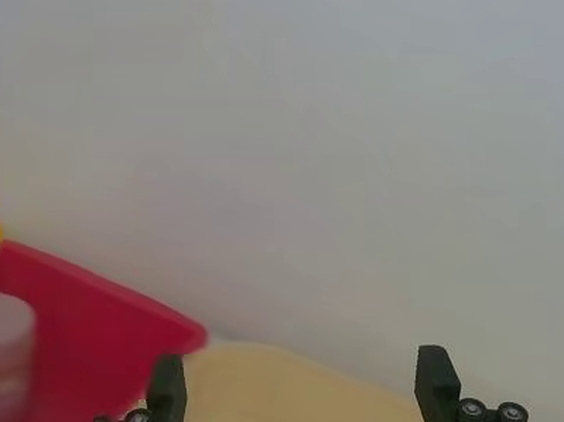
The distance from the camera to the point at column 65, row 340 is 415 mm.
The point at column 246, row 95 appears at a camera distance of 426 mm.
Relative to the camera, the point at column 331, row 274 sits at a depth of 446 mm.
Taking depth into account, the point at column 331, row 274 and the point at column 65, row 340 are 211 mm apart.
The camera is separated from the point at column 450, row 38 by 371 mm.
The point at column 195, row 54 appears at a camera distance of 430 mm.
From the lens, the point at column 51, row 297 is about 408 mm away.
In camera coordinates, the point at column 429, row 295 has a depth of 424 mm.
